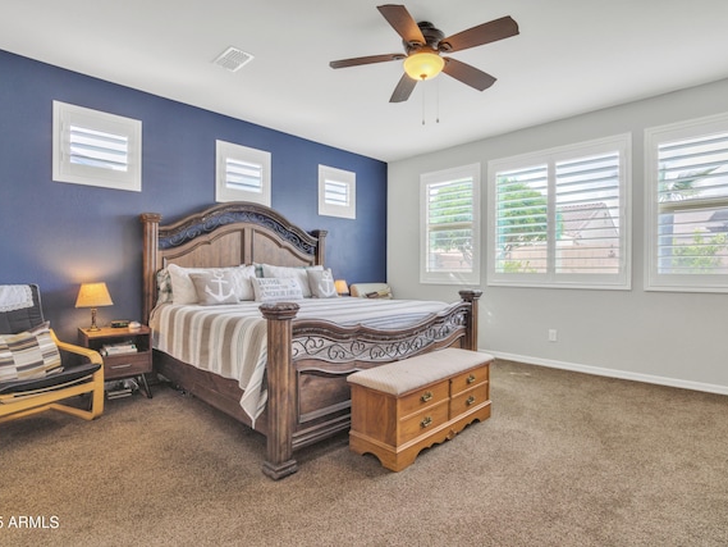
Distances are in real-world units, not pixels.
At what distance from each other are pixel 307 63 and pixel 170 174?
183 cm

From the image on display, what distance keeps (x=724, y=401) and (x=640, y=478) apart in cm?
193

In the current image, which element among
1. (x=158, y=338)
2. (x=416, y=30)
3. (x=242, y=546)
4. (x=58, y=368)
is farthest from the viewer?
(x=158, y=338)

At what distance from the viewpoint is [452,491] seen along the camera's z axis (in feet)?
6.56

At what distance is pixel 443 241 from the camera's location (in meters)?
5.60

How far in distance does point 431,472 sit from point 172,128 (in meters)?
3.91

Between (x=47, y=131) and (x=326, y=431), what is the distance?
3.33m

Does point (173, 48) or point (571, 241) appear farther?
point (571, 241)

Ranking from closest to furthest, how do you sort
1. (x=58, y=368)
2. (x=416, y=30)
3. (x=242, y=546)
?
(x=242, y=546)
(x=416, y=30)
(x=58, y=368)

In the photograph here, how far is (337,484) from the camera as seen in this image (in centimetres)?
208

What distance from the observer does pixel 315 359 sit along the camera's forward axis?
2.37 metres

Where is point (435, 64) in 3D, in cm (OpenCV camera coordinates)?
(45, -130, 252)

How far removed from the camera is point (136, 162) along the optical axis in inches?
152

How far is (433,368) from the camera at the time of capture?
2518mm

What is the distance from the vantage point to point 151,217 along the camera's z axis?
381 cm

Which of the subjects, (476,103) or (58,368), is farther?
(476,103)

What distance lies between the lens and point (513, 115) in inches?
171

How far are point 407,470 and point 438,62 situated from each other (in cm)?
242

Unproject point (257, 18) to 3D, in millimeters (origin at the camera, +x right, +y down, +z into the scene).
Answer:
(-706, -1702, 2729)

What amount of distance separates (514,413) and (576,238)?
7.36 ft

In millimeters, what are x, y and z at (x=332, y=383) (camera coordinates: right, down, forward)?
(-193, 674, 2485)

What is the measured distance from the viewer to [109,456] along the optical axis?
2.42 meters

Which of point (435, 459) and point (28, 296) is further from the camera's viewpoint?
point (28, 296)
